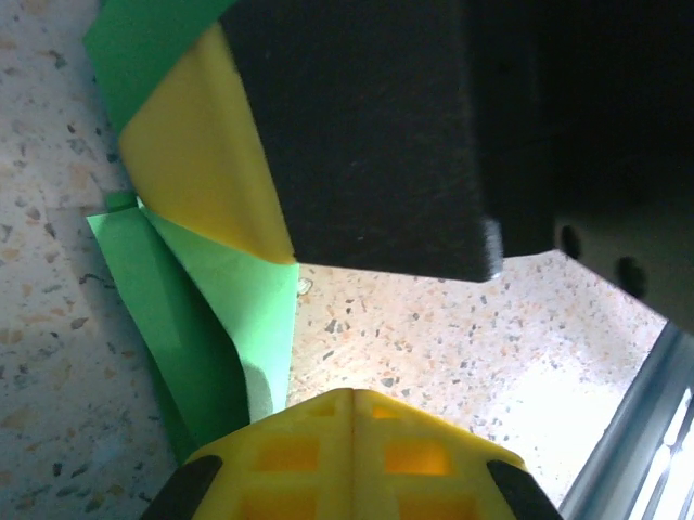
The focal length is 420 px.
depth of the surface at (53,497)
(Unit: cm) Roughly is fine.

8 centimeters.

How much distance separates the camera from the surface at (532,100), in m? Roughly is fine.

0.06 meters.

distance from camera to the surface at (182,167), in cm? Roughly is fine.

7 centimeters.

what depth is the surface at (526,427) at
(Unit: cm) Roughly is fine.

16 centimeters.

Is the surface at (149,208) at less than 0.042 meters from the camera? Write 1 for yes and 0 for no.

0

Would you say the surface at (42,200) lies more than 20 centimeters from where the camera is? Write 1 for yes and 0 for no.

0

